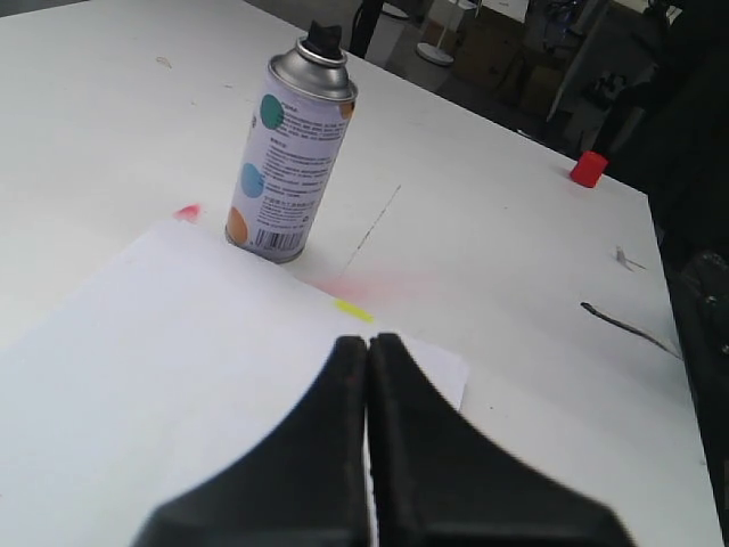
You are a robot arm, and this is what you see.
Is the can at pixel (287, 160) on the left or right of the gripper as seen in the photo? Left.
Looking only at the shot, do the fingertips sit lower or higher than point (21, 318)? Lower.
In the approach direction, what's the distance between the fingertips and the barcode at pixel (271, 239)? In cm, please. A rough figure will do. 27 cm.
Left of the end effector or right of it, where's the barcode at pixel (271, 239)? Left.
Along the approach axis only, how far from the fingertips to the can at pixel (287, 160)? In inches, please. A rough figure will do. 10 in.
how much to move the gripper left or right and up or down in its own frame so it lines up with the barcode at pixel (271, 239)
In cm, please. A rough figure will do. 6 cm left, then 6 cm down.
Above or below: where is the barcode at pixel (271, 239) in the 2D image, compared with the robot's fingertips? Above.
